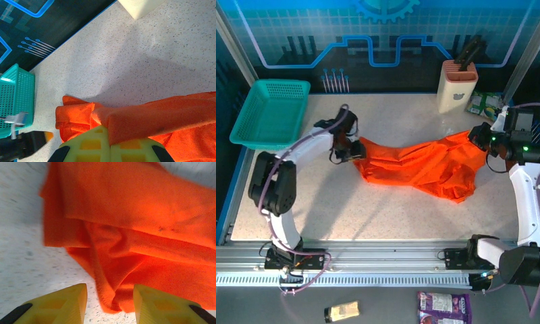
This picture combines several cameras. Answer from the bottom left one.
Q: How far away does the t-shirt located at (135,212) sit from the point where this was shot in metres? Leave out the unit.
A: 0.128
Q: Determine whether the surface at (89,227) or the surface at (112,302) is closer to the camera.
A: surface at (89,227)
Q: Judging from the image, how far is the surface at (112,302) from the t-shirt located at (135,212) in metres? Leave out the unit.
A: 0.103
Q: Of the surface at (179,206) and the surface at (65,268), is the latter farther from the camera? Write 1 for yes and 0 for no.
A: 1
